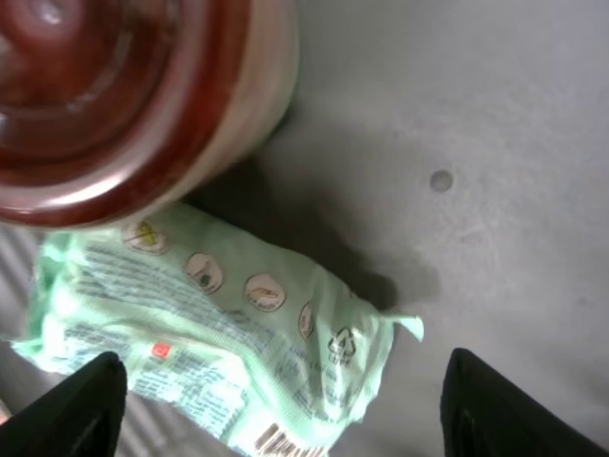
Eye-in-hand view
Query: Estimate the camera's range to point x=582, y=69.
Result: about 124 mm
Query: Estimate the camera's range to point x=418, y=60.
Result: about 126 mm
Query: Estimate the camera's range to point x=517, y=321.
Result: about 145 mm
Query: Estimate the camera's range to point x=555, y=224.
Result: about 136 mm
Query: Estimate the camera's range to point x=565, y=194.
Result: about 133 mm
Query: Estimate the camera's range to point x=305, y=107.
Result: about 131 mm
